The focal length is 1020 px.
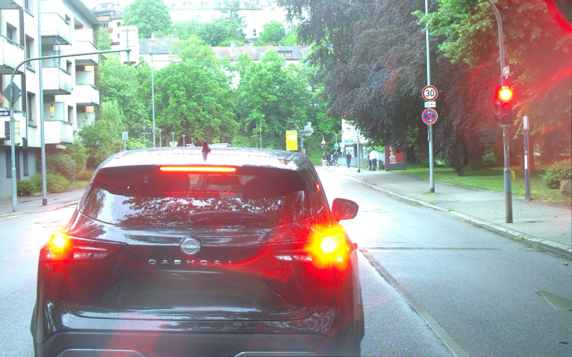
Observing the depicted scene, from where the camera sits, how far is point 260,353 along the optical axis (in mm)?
5115

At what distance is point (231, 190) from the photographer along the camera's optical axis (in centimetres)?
510

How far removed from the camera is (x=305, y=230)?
17.1 ft

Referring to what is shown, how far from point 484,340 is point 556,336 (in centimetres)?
73

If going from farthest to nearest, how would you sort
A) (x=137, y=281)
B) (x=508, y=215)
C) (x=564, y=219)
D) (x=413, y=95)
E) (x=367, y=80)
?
(x=367, y=80) → (x=413, y=95) → (x=508, y=215) → (x=564, y=219) → (x=137, y=281)

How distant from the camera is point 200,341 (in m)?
5.07

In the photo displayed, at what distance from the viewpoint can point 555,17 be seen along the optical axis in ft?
107

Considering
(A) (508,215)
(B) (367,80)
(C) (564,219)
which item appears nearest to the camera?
(C) (564,219)

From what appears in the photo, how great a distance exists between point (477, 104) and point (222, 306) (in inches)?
1918

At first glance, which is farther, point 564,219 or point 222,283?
point 564,219

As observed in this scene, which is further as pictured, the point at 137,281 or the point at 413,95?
the point at 413,95

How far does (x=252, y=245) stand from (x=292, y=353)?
578mm

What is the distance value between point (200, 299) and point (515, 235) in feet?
54.3

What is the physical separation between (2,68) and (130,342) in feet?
126

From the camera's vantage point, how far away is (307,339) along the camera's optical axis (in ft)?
16.9

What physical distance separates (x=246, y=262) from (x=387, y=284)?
7.83 m

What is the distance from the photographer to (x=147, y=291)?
5133mm

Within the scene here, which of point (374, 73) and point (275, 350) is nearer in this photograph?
point (275, 350)

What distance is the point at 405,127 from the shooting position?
56.8 metres

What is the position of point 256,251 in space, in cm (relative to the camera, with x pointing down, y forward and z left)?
(39, 520, 14)

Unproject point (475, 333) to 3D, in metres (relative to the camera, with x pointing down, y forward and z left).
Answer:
(1.42, 9.18, -1.73)

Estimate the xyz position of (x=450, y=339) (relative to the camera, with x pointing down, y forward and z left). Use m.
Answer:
(1.42, 8.89, -1.45)

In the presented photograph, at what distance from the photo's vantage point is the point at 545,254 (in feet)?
55.6
